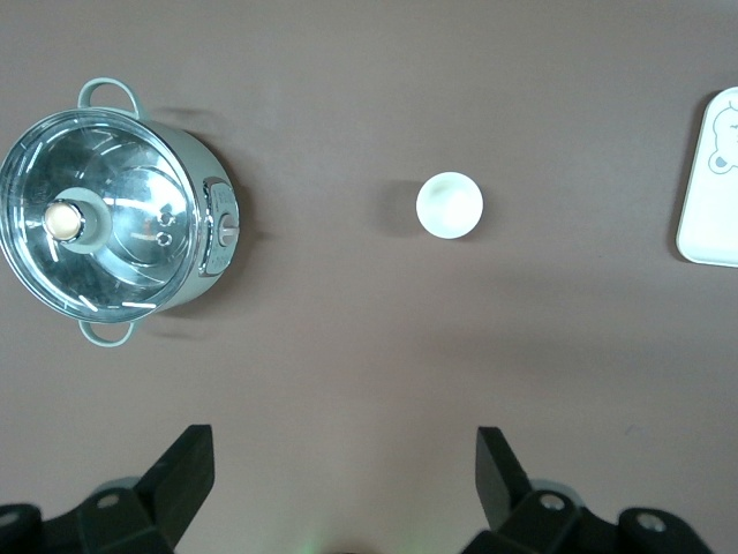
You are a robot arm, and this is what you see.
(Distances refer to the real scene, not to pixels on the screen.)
- Distance of the spot at (52, 353) relative to the spot at (617, 360)?
- 84.0 cm
- Along the viewing direction, how far away is the spot at (103, 90)?
- 60.8 cm
- What's the extra depth of the spot at (98, 435) beyond the spot at (427, 128)?
- 10.9 cm
